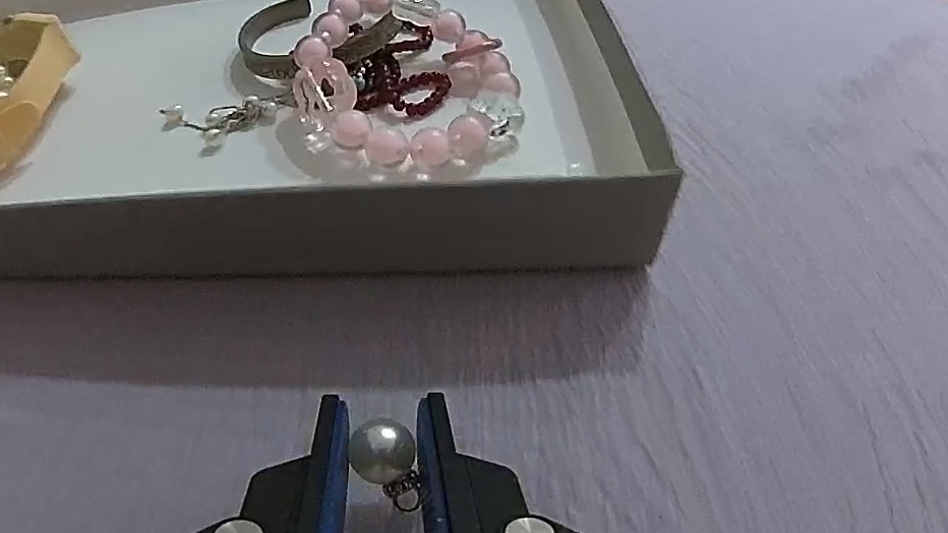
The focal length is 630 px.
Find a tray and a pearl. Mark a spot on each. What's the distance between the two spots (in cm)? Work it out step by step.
Tray: pixel (110, 158), depth ≈ 21.3 cm
Pearl: pixel (381, 448), depth ≈ 11.3 cm
Gap across the image ≈ 12.3 cm
Depth gap = 21.3 - 11.3 = 10.0 cm
Straight-line distance = sqrt(gap across the image^2 + depth gap^2) = sqrt(12.3^2 + 10.0^2) = 15.9 cm
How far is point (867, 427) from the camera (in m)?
0.124
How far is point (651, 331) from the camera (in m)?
0.151
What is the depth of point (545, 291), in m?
0.162
